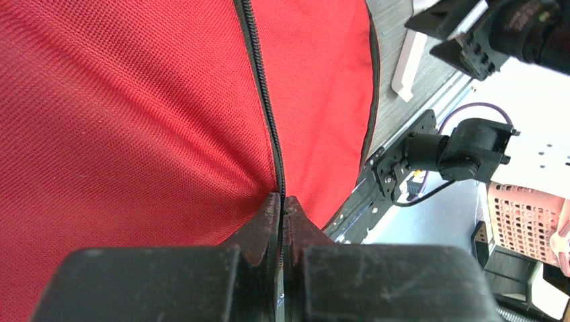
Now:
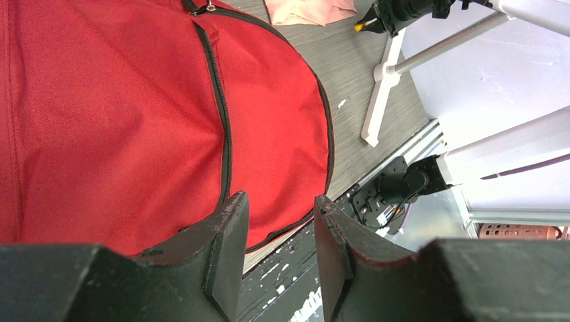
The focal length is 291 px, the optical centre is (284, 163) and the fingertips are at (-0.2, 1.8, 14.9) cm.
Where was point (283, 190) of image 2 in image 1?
[315, 187]
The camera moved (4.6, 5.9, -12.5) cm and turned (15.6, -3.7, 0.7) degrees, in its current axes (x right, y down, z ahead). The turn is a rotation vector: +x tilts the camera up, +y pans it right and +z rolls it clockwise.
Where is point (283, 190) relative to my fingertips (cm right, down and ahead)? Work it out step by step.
Match in image 1: (315, 187)
Lens distortion: small
Without the rotation = (315, 187) rotated by (-15.6, 3.7, -0.7) degrees = (338, 271)
Shift in y = 271 - 190 = 81 px
Pixels from centre = 271 - 163 = 108 px
Depth = (focal length * move down - pixels from centre * move ahead) / shift = (291 * 5.9 - 108 * (-12.5)) / 81 = (1716.9 - (-1350)) / 81 = 3066.9 / 81 = 37.9 cm
Right of the camera = (x - centre x) * depth / focal length = (283 - 284) * 37.9 / 291 = -0.1 cm
Down from the camera = (y - centre y) * depth / focal length = (190 - 163) * 37.9 / 291 = 3.5 cm
From the fingertips = (right, down, depth) - fingertips = (-0.1, 3.5, 37.9) - (-0.2, 1.8, 14.9) = (0.1, 1.7, 23.0) cm
Would the fingertips close on that exact spot? no
